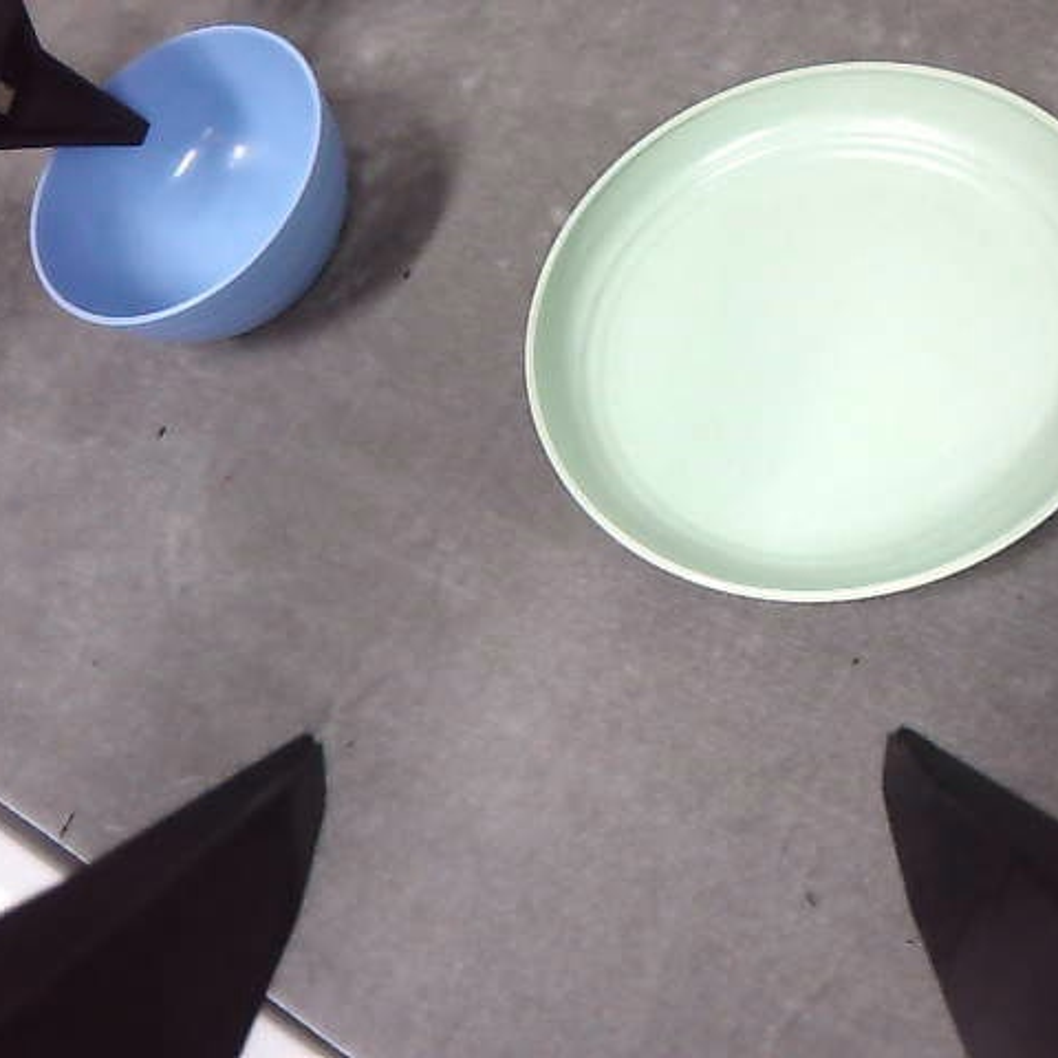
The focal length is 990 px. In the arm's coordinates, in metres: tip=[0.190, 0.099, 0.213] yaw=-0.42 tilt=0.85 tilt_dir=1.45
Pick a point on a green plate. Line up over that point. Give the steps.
Green plate: pixel (840, 331)
Spot straight below the gripper: (810, 895)
Error right in the image ≈ 0.026 m
Error up in the image ≈ 0.186 m
Image right, in the arm's axes = (cos(yaw), sin(yaw)) = (cos(-0.42), sin(-0.42)) = (0.913, -0.408)
Image up, in the arm's axes = (-sin(yaw), cos(yaw)) = (0.408, 0.913)
Move = error right * image right + error up * image up = 0.026 * (0.913, -0.408) + 0.186 * (0.408, 0.913) = (0.100, 0.159) m
New position = tip + move = (0.190, 0.099) + (0.100, 0.159) = (0.290, 0.258) m
Distance to move = sqrt(0.100^2 + 0.159^2) = 0.188 m
Lined up to begin with (within 0.02 m)? 0.188 >= 0.02, so no
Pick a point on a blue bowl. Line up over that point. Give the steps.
Blue bowl: pixel (192, 186)
Spot straight below the gripper: (810, 895)
Error right in the image ≈ -0.245 m
Error up in the image ≈ 0.298 m
Image right, in the arm's axes = (cos(yaw), sin(yaw)) = (cos(-0.42), sin(-0.42)) = (0.913, -0.408)
Image up, in the arm's axes = (-sin(yaw), cos(yaw)) = (0.408, 0.913)
Move = error right * image right + error up * image up = -0.245 * (0.913, -0.408) + 0.298 * (0.408, 0.913) = (-0.102, 0.372) m
New position = tip + move = (0.190, 0.099) + (-0.102, 0.372) = (0.088, 0.471) m
Distance to move = sqrt((-0.102)^2 + 0.372^2) = 0.386 m
Lined up to begin with (within 0.02 m)? 0.386 >= 0.02, so no
